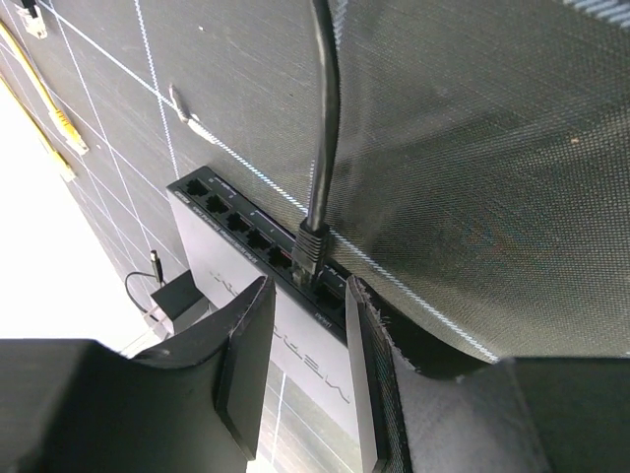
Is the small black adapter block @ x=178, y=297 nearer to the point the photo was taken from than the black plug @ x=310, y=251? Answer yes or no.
no
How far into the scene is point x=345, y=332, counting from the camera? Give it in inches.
around 6.2 inches
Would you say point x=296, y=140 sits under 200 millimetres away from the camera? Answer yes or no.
yes
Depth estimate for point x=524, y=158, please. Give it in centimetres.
around 8.9 centimetres
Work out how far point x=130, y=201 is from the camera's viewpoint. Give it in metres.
around 0.379 metres
